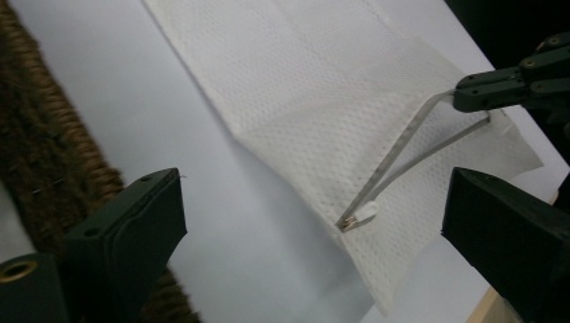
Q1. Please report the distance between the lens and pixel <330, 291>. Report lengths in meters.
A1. 0.241 m

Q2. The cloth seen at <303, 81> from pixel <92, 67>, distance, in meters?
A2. 0.187 m

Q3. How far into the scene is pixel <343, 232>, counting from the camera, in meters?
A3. 0.226 m

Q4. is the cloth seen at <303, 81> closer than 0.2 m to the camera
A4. no

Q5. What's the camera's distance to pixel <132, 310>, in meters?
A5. 0.063 m

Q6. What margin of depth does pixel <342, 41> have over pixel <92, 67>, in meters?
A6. 0.113 m

